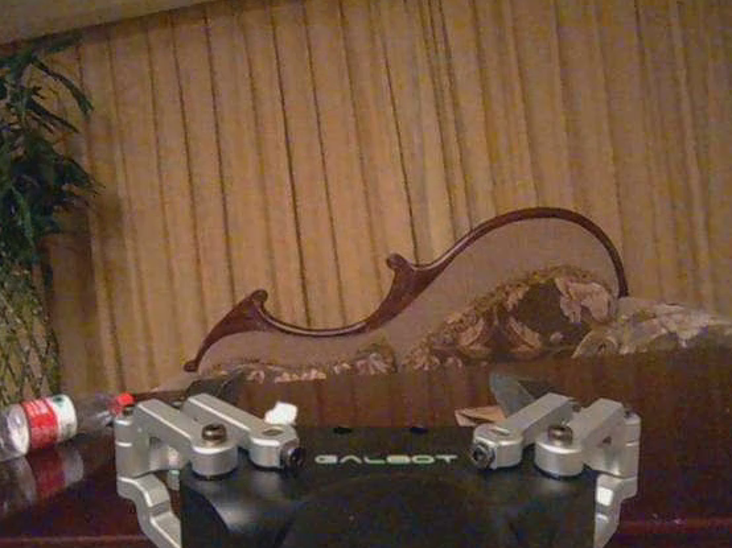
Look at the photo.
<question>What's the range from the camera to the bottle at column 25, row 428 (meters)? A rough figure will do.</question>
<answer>0.60 m</answer>
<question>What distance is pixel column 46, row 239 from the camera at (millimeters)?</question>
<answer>2647 mm</answer>
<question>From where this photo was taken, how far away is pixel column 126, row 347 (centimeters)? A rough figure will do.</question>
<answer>269 cm</answer>
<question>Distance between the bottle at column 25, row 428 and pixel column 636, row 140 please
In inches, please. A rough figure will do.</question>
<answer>100 in</answer>
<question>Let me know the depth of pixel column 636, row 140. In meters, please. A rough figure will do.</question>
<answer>2.38 m</answer>
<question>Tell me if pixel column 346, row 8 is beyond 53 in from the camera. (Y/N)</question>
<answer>Y</answer>
